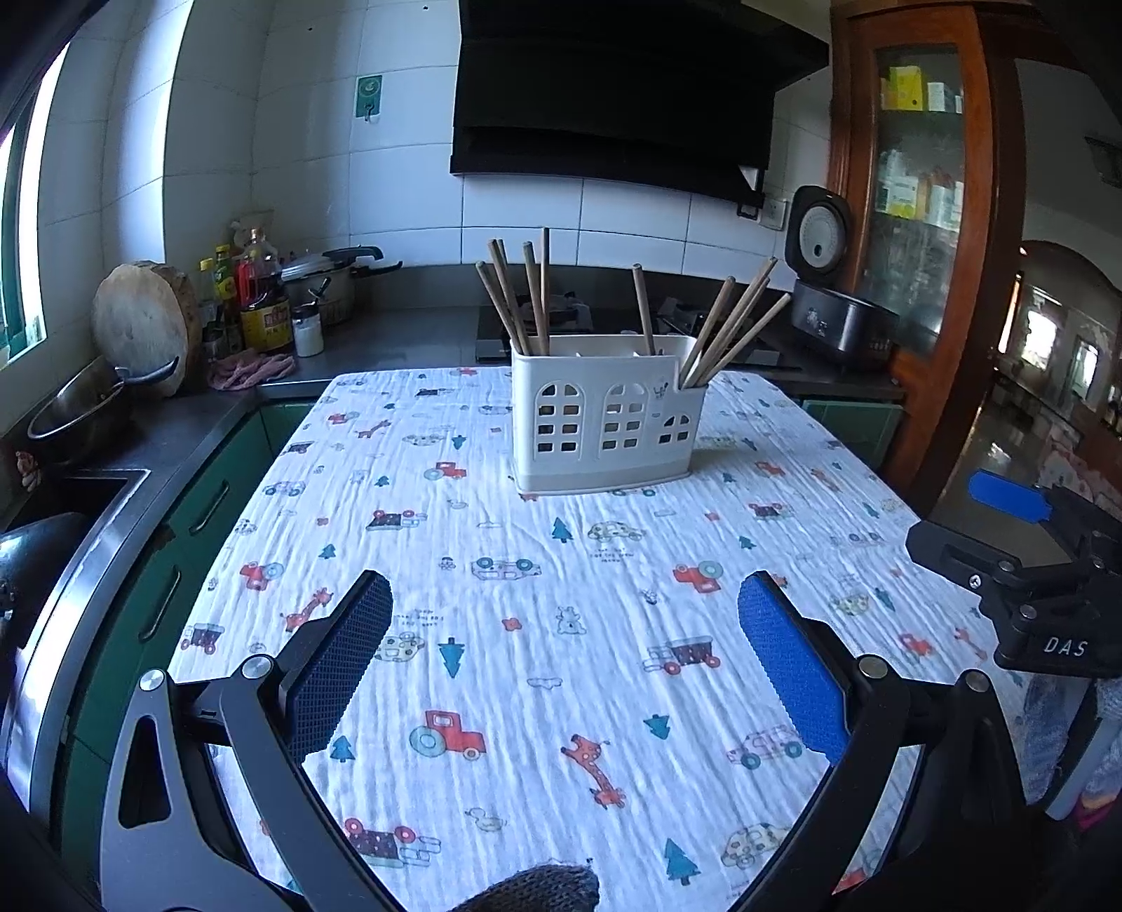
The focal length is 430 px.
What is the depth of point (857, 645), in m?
0.271
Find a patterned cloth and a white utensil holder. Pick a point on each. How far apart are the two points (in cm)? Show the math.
Patterned cloth: pixel (566, 694), depth ≈ 24.8 cm
White utensil holder: pixel (602, 413), depth ≈ 39.3 cm
Difference across the image ≈ 19.4 cm
Depth difference = 39.3 − 24.8 = 14.5 cm
Total distance = √(difference across the image² + depth difference²) = √(19.4² + 14.5²) = 24.2 cm
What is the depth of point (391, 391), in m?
0.613
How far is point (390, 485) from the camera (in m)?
0.424
